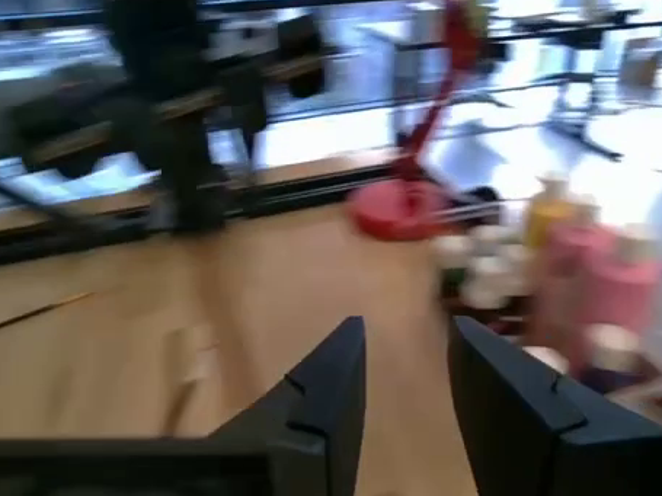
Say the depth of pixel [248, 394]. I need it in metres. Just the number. 0.436
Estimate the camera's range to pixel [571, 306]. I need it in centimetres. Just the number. 37.9
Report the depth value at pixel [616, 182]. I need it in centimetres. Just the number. 253.2
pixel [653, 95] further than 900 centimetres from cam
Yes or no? no
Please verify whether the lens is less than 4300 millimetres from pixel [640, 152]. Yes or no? yes
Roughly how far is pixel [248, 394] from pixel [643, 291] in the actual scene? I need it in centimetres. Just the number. 33.6
